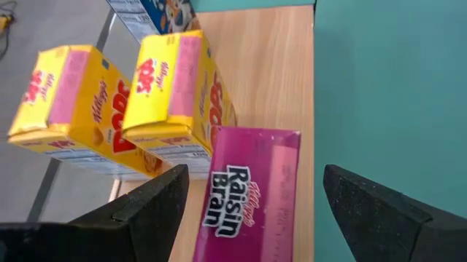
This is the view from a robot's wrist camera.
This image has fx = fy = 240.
The approach-axis offset between the TCP and the yellow cereal box at [68, 119] is 3.8 cm.
The side offset from the fingertips to the pink Raisin Bran cereal box at [245, 233] works out to 0.6 cm left.
You point straight at the yellow cereal box at [68, 119] after moving 11.0 cm left and 1.5 cm up.
